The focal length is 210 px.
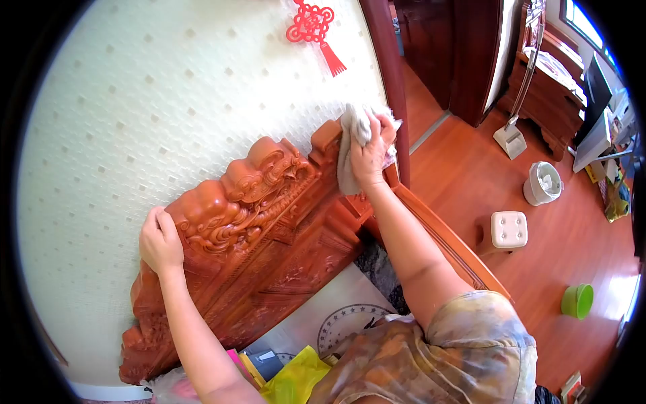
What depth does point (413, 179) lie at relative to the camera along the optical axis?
4.219ft

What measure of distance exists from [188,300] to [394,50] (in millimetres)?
579

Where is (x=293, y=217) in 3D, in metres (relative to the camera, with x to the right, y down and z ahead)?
(-0.082, 0.015, 0.410)

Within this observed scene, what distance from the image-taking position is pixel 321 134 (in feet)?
1.097

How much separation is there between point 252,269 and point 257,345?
87.3 cm

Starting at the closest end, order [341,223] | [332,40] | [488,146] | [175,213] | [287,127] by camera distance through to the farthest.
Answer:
[175,213], [332,40], [287,127], [341,223], [488,146]

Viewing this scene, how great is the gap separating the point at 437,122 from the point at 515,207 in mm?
891

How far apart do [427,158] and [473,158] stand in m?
0.366

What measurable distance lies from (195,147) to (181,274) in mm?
191

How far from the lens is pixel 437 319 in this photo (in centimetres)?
19.1

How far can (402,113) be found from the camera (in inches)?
20.84

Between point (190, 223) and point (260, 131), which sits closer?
point (190, 223)

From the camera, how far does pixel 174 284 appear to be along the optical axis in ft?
0.670

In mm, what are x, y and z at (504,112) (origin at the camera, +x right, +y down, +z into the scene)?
(1602, -912, 1276)

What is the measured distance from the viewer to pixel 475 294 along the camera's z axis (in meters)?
0.184

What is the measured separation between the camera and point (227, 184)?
27.0 centimetres

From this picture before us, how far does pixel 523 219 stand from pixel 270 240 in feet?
4.222

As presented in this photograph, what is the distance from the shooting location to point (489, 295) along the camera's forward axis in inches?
6.81

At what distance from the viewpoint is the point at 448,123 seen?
1.369 metres

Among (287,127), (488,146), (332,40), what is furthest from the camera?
(488,146)

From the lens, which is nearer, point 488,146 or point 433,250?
point 433,250

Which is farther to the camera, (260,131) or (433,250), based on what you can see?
(260,131)

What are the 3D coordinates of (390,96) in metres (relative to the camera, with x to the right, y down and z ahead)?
(0.145, -0.293, 0.462)
